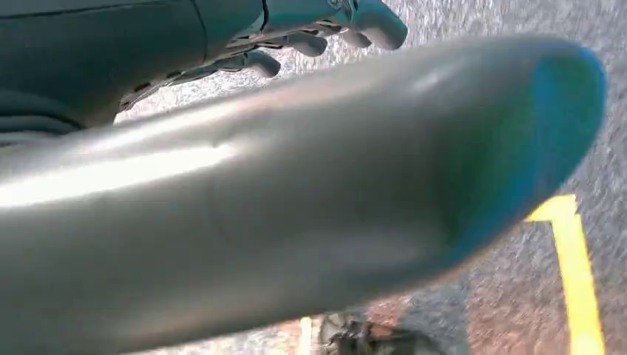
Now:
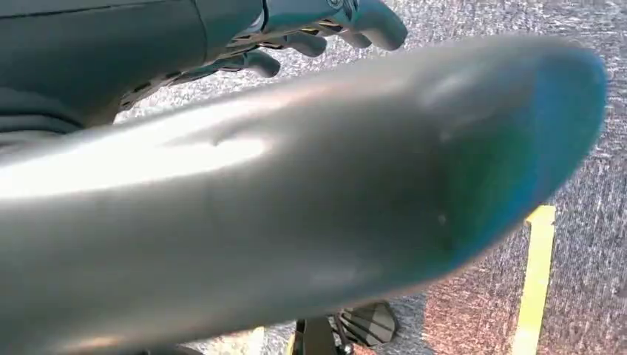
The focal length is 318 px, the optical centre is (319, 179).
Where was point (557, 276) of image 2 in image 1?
[598, 270]
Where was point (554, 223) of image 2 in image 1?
[577, 213]
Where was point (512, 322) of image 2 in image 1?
[564, 331]
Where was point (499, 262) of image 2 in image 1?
[531, 268]
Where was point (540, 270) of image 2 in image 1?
[577, 266]
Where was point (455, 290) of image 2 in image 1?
[493, 307]
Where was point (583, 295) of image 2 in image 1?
out of view
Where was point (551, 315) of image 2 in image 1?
[606, 314]
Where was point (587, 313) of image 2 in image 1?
out of view
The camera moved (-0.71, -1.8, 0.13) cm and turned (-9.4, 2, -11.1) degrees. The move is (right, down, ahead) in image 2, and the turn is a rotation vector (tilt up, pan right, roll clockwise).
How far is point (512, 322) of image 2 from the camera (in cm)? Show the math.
Same point in image 1: (564, 331)
Lens distortion: small
Corrected for the turn = (564, 331) rotated by (9.4, -2, 11.1) degrees = (505, 307)
Shift in y = 307 − 322 = -15 px
Pixels from centre = 307 − 179 = 128 px
Depth = (focal length × move down − pixels from centre × move ahead) ÷ shift = (318 × (-1.8) − 128 × 0.13) ÷ (-15) = (-572.4 − 16.64) ÷ (-15) = -589.04 ÷ (-15) = 39.3 cm
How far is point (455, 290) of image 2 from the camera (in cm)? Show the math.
Same point in image 1: (493, 307)
Lens distortion: small
Corrected for the turn = (493, 307) rotated by (9.4, -2, 11.1) degrees = (449, 276)
Shift in y = 276 − 290 = -14 px
Pixels from centre = 276 − 179 = 97 px
Depth = (focal length × move down − pixels from centre × move ahead) ÷ shift = (318 × (-1.8) − 97 × 0.13) ÷ (-14) = (-572.4 − 12.61) ÷ (-14) = -585.01 ÷ (-14) = 41.8 cm
